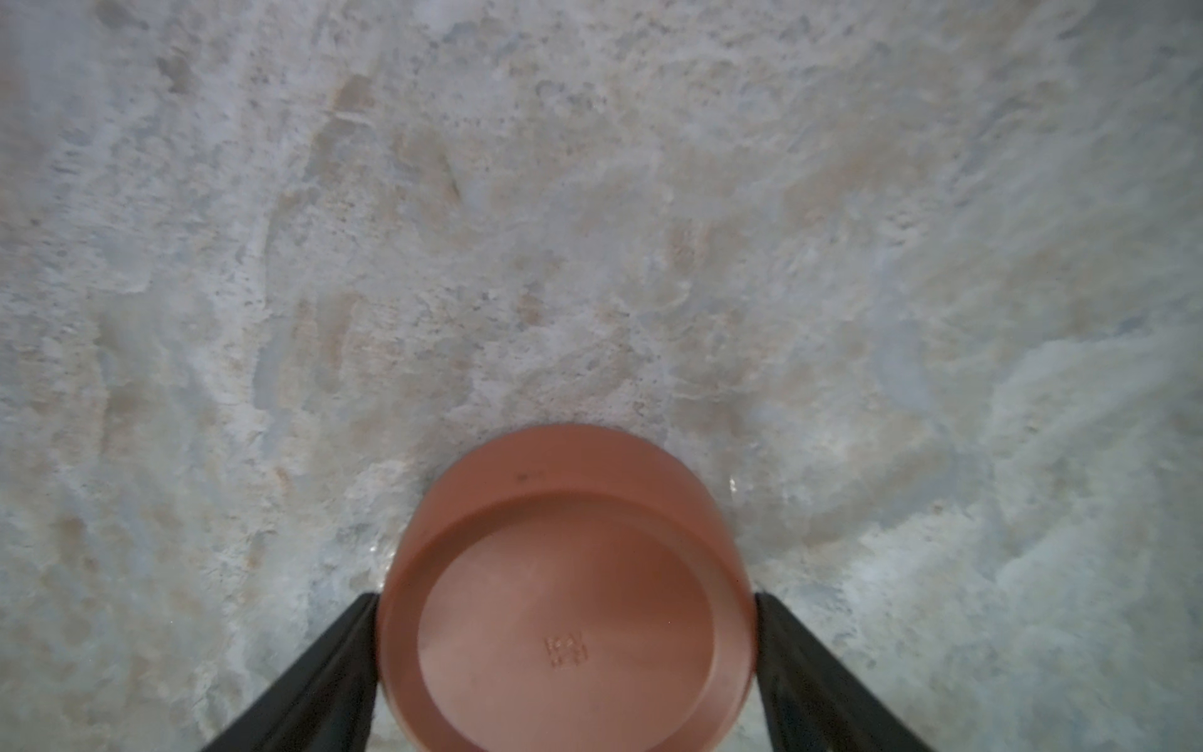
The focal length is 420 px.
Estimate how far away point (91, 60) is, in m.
0.080
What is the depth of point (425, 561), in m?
0.078
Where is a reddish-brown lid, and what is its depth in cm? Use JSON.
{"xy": [566, 628], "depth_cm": 8.2}
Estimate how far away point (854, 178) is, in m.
0.081
